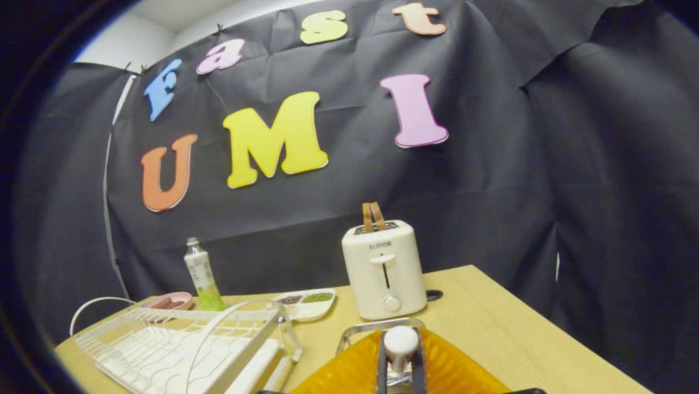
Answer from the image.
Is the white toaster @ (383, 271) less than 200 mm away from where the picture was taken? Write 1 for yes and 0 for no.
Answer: 0
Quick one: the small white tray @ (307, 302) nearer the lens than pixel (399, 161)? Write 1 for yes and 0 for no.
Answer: 1
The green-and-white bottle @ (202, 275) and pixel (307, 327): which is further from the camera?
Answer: The green-and-white bottle @ (202, 275).
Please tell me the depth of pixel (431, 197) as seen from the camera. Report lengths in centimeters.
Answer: 71 cm.
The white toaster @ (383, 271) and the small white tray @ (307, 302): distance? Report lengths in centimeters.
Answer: 23 cm.
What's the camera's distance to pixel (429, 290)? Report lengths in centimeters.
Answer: 44 cm.
